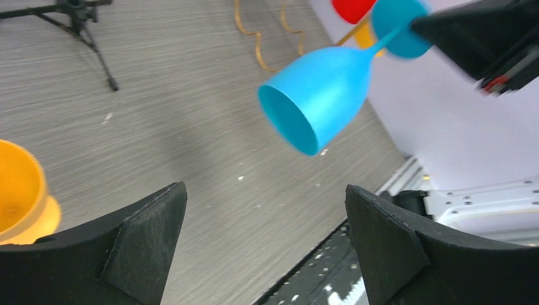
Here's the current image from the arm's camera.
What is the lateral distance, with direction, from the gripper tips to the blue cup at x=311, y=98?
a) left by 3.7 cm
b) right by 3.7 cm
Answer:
b) right by 3.7 cm
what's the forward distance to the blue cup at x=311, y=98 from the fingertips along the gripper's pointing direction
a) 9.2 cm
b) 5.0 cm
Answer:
a) 9.2 cm
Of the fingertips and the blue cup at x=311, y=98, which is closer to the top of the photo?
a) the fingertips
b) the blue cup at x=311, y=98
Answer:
b) the blue cup at x=311, y=98
